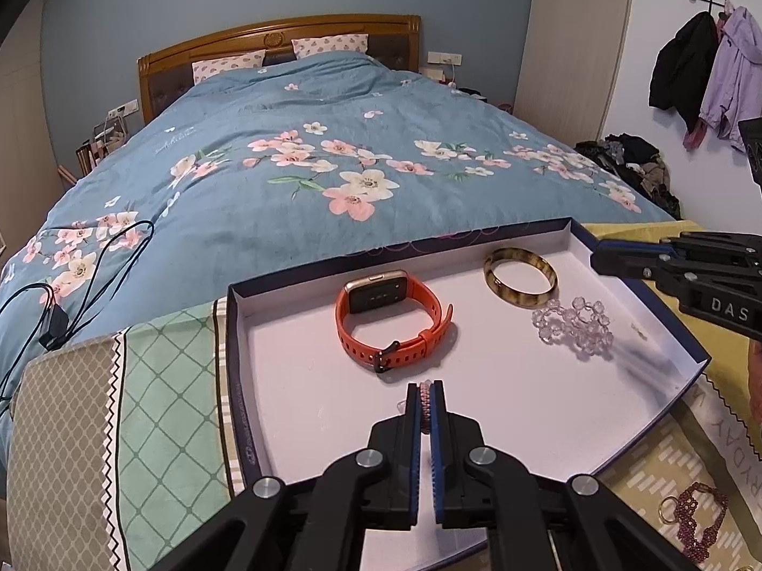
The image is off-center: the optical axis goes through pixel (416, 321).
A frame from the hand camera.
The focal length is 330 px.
Q: Locate the orange watch in 3D relative to the camera. Output x, y, z in centimetres, where the axes are x right, y down, z forward.
A: (-3.7, -0.8, 20.9)
